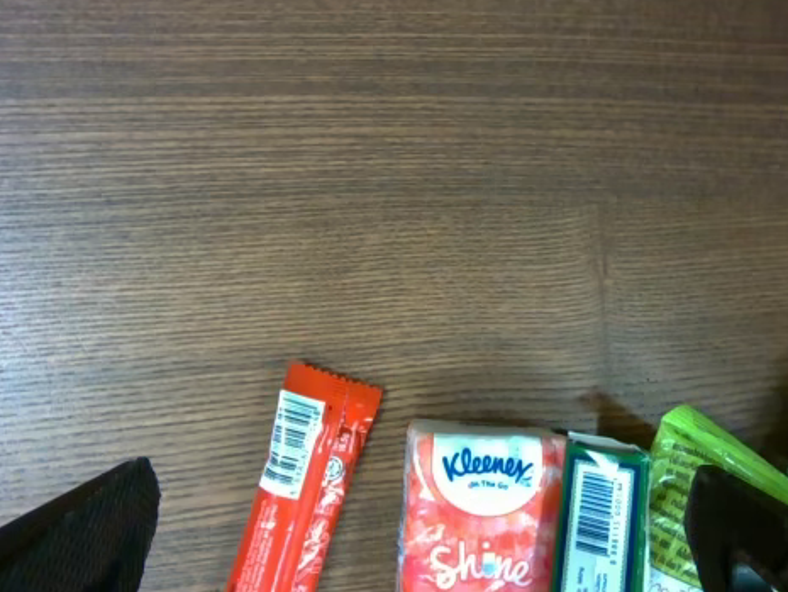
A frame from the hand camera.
Query: distance from camera to the red stick sachet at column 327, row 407? Use cm.
Result: 18.9
Query: How far to the left or right of where the gripper is pointing is the red stick sachet? Use cm.
Result: 3.3 left
